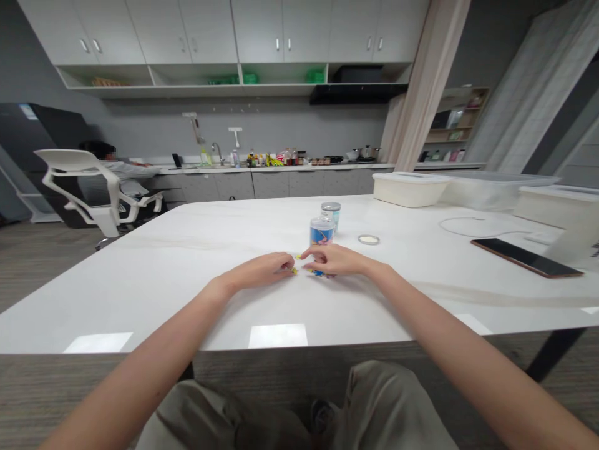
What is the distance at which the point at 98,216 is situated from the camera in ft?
4.989

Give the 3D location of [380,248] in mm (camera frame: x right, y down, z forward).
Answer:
(209, 80, 518)

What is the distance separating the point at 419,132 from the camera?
6.462 feet

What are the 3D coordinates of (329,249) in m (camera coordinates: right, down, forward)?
(0.057, 0.063, 0.374)

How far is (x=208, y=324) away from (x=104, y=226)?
205.8cm

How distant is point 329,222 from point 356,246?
145 millimetres

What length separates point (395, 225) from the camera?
654 mm

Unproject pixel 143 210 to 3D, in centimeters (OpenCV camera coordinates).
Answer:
(-146.7, -18.4, 174.0)

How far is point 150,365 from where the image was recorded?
0.200 m

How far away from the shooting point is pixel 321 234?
0.427 m

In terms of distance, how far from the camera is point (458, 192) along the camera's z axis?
83.0 cm

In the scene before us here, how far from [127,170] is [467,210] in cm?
257.5

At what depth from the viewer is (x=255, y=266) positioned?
342 millimetres

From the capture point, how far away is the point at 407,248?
1.693 feet

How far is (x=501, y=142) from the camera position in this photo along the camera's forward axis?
8.139ft

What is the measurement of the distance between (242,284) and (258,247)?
19.7 cm
